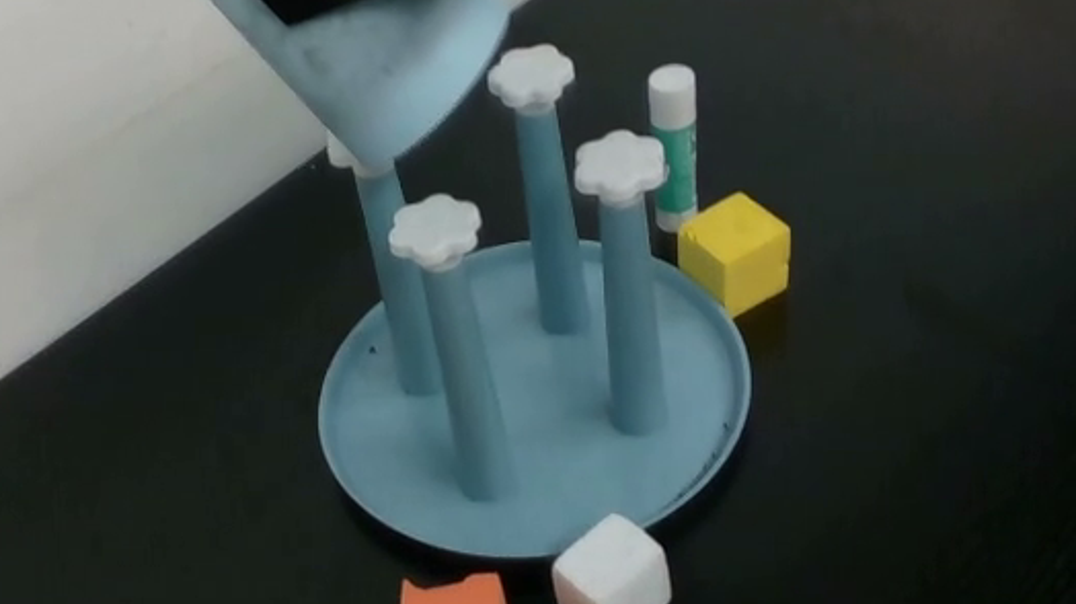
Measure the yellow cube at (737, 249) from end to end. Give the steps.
Physical span ≈ 5.3 cm
Endpoints: (699, 214), (782, 291)
Span in the image = √((782 − 699)² + (291 − 214)²) = 113 px
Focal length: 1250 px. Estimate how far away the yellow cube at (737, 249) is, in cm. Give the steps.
Depth = focal length × physical span / span in the image = 1250 × 5.3 / 113 = 58.6 cm
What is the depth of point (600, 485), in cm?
52.1
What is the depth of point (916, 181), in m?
0.636
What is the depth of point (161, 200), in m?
0.661
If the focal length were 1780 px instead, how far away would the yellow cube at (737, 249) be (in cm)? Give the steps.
Depth = focal length × physical span / span in the image = 1780 × 5.3 / 113 = 83.5 cm
